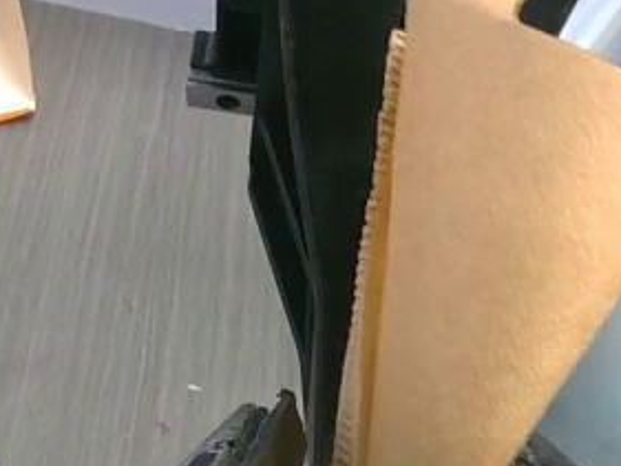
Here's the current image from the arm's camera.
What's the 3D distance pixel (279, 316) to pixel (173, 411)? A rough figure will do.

They're about 0.11 meters apart.

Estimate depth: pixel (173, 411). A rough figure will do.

0.56 meters.

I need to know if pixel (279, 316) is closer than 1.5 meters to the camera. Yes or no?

Yes

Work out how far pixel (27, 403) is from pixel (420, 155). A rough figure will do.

About 0.50 meters apart.

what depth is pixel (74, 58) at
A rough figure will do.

Maybe 0.75 meters.

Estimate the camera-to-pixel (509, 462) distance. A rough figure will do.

That's 0.10 meters.

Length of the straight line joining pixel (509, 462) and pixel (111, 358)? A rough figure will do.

0.50 meters

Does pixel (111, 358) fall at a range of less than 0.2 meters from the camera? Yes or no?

No

